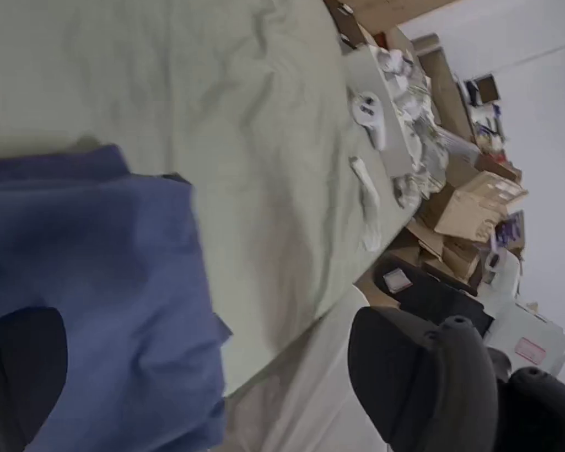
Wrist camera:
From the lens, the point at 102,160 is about 16.0 cm away.
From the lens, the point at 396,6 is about 78.4 cm away.
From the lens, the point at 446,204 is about 118.9 cm away.
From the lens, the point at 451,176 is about 121.1 cm away.
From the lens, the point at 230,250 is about 25.6 cm away.
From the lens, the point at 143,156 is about 19.4 cm away.
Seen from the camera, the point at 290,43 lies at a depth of 40.3 cm.
